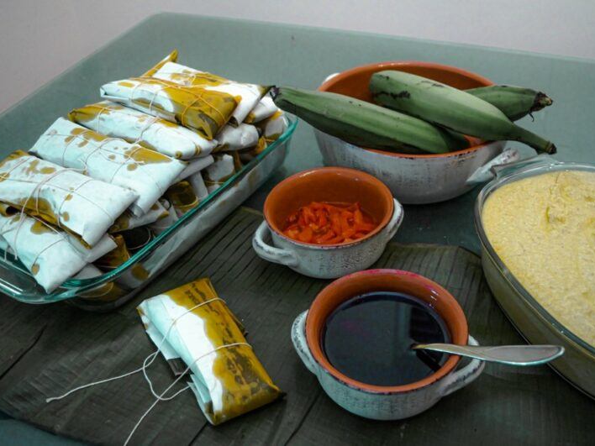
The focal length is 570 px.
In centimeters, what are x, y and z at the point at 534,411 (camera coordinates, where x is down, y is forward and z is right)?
(19, 57, 24)

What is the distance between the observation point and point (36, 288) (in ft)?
2.16

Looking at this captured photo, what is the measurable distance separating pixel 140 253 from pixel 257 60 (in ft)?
2.05

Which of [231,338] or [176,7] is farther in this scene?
[176,7]

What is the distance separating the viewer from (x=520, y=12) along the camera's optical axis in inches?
68.9

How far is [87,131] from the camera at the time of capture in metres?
0.79

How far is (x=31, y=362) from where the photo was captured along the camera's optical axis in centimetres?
67

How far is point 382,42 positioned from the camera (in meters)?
1.18

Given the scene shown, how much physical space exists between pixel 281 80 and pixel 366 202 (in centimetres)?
45

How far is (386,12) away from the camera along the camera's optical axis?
1.89 m

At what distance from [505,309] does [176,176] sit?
16.6 inches

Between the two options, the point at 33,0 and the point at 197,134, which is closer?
the point at 197,134

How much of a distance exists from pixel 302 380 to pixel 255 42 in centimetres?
84

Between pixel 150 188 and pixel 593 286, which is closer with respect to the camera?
pixel 593 286

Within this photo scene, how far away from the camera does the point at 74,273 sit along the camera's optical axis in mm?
636

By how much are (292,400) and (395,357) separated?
120mm

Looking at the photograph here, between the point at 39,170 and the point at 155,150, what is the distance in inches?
5.8

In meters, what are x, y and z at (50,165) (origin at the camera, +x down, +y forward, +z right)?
(-0.07, 0.74, -0.32)

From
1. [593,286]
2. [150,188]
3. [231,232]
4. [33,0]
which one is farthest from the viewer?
[33,0]

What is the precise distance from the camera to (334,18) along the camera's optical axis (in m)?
1.96

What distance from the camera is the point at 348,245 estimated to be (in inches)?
25.7

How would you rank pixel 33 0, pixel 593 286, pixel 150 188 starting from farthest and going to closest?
pixel 33 0, pixel 150 188, pixel 593 286

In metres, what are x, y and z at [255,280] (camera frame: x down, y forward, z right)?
(0.07, 0.74, -0.05)
